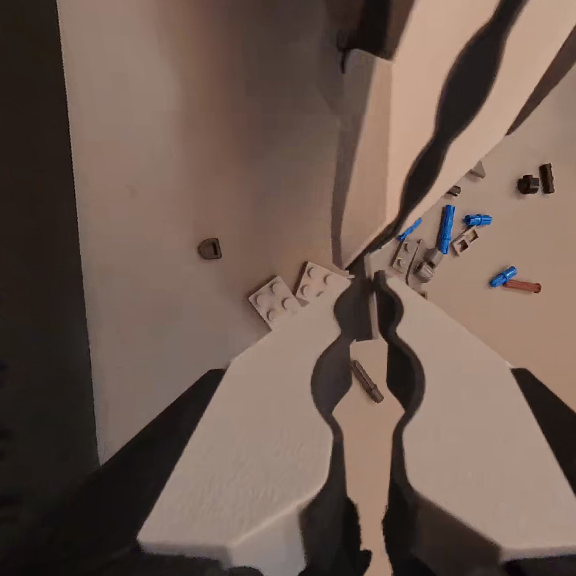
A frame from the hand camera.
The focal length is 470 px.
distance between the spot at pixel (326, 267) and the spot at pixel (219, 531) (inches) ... 6.1
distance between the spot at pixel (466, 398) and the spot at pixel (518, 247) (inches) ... 7.5
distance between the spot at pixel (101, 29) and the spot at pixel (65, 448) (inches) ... 5.6
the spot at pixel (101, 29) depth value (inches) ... 7.3
